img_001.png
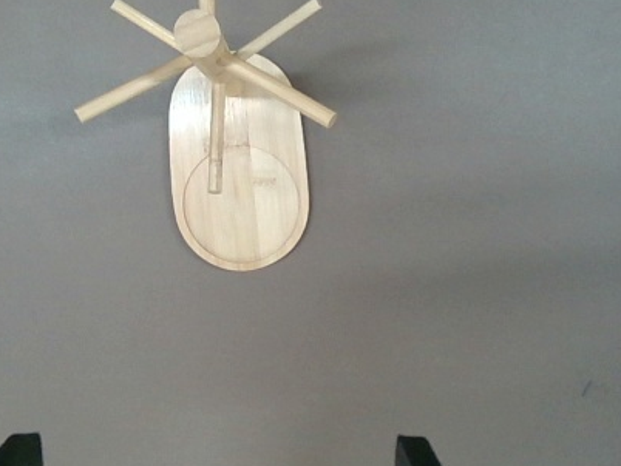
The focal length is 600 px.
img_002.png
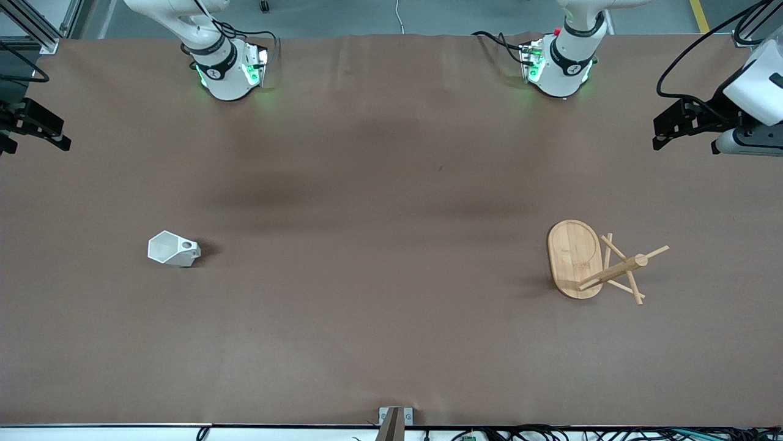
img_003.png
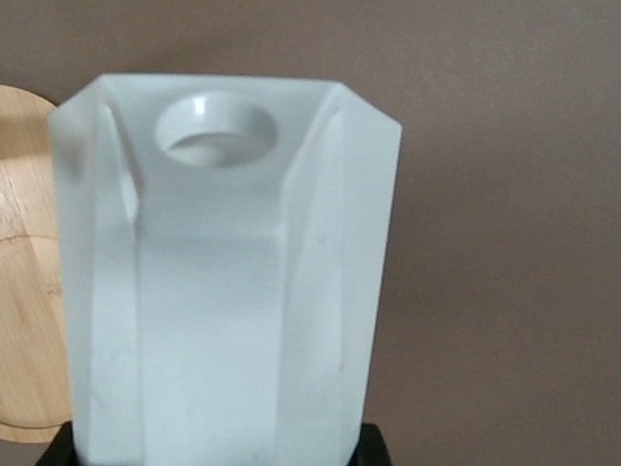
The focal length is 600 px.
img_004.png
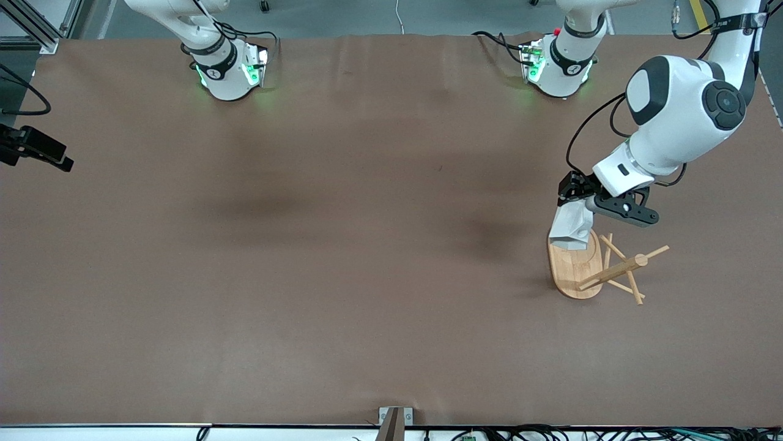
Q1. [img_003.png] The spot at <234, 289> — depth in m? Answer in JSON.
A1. {"result_m": 0.100}

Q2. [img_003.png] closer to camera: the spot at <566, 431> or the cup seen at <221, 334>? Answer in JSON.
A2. {"result": "cup seen at <221, 334>"}

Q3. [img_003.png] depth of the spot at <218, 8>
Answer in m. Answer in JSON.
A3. {"result_m": 0.379}

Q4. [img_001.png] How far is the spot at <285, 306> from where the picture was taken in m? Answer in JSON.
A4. {"result_m": 0.638}

